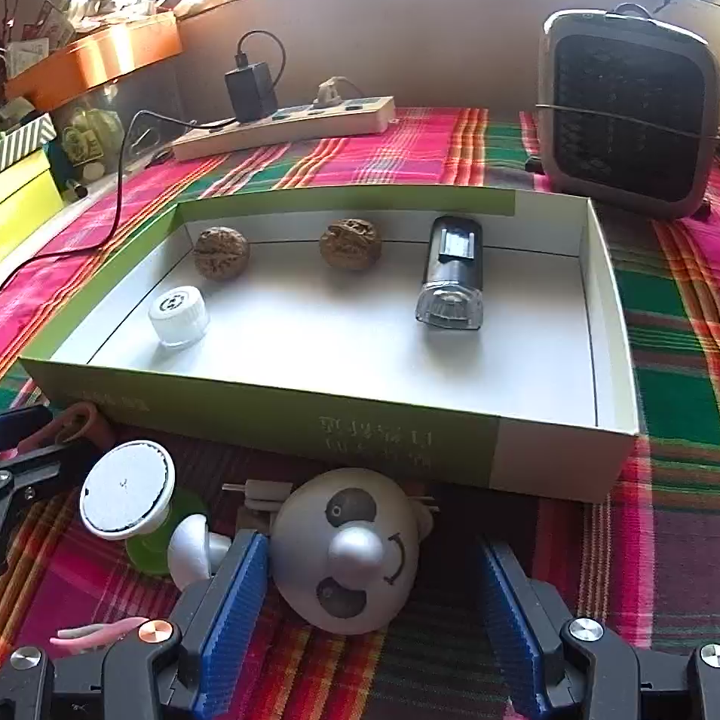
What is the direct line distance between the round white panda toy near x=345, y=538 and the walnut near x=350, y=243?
About 0.150 metres apart.
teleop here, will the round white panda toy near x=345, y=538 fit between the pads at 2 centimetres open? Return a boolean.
False
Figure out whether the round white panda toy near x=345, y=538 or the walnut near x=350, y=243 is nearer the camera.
Pretty sure it's the round white panda toy.
